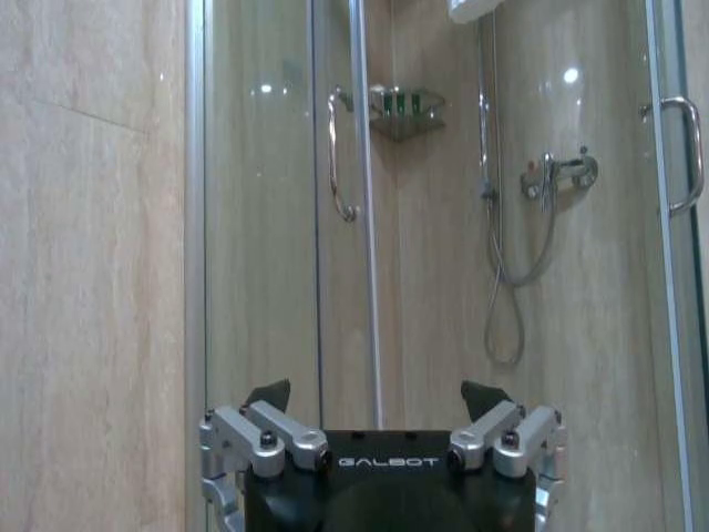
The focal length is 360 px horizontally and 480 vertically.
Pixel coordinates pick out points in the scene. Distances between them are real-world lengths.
How distant is the spot at pixel (x=50, y=111) from the spot at pixel (x=139, y=254)? Answer in a sentence.

The spot at pixel (x=139, y=254) and the spot at pixel (x=50, y=111) sit about 222 millimetres from each other.

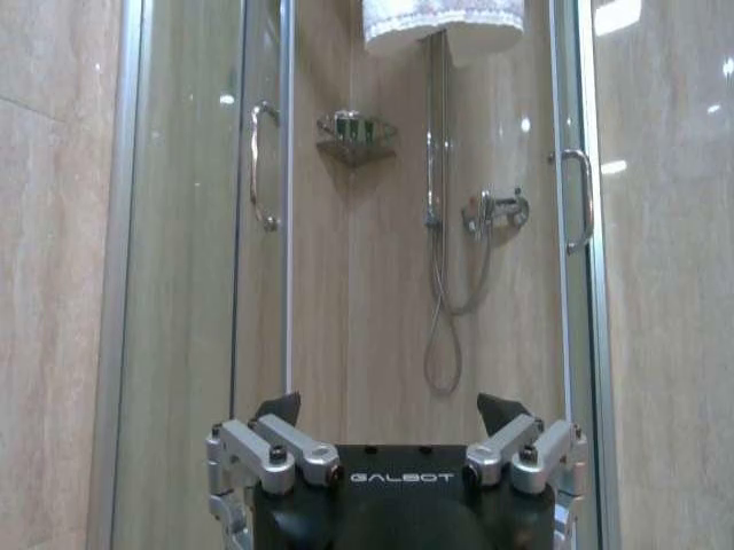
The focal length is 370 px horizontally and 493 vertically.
How distant is the spot at pixel (x=701, y=299) from the spot at pixel (x=345, y=206)? Answer in a sentence.

The spot at pixel (x=345, y=206) and the spot at pixel (x=701, y=299) sit about 1077 millimetres from each other.

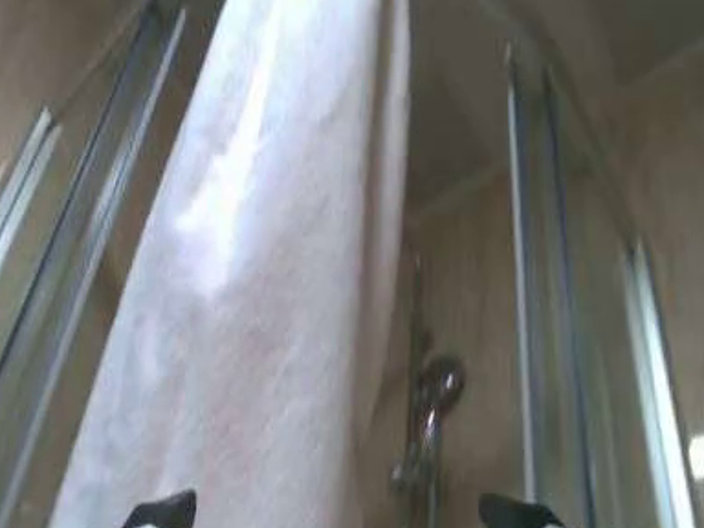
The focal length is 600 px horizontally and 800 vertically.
How distant is the spot at pixel (x=466, y=72) from the spot at pixel (x=464, y=134)? Answer in a sentence.

The spot at pixel (x=464, y=134) and the spot at pixel (x=466, y=72) sit about 136 millimetres from each other.

